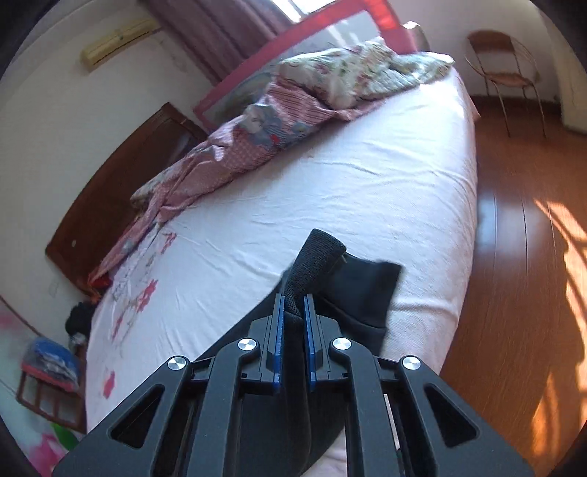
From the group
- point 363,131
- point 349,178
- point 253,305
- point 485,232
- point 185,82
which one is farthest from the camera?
point 185,82

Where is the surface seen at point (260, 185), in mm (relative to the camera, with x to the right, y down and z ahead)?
(-74, -134, 491)

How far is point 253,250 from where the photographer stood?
34.5cm

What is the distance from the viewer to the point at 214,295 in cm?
33.0

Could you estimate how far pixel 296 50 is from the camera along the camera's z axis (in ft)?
2.666

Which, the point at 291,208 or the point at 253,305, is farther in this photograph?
the point at 291,208

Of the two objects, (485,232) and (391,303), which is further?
(485,232)

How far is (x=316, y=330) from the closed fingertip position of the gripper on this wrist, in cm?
4.1

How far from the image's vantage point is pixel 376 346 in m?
0.164

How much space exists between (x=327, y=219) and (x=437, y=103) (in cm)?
36.4

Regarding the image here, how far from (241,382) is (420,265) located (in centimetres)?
19.3

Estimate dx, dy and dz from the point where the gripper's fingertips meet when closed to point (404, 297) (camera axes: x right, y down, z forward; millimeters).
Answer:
(98, 10, 54)

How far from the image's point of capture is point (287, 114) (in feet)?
1.535

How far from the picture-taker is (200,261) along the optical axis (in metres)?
0.435

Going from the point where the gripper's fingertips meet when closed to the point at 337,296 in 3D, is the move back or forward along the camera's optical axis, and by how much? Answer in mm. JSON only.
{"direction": "forward", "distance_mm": 66}

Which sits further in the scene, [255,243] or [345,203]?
[255,243]

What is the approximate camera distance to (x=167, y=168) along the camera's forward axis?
130.9cm

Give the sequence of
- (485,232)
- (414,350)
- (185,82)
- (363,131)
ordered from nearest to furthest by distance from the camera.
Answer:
(414,350), (363,131), (485,232), (185,82)

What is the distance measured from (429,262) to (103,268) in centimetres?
156.2

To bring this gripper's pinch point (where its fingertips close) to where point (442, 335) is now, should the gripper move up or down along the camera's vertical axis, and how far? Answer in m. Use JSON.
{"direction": "down", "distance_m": 0.048}

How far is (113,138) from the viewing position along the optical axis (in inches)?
53.24

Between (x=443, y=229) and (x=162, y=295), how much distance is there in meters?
0.545

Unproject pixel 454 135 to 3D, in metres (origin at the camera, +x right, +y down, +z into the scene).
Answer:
(0.259, -0.178, 0.266)

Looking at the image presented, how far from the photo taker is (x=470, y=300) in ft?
1.680

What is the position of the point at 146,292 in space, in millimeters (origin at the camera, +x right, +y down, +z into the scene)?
(-419, 133, 539)

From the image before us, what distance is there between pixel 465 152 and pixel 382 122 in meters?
0.185

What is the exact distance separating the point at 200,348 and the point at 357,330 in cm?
22.0
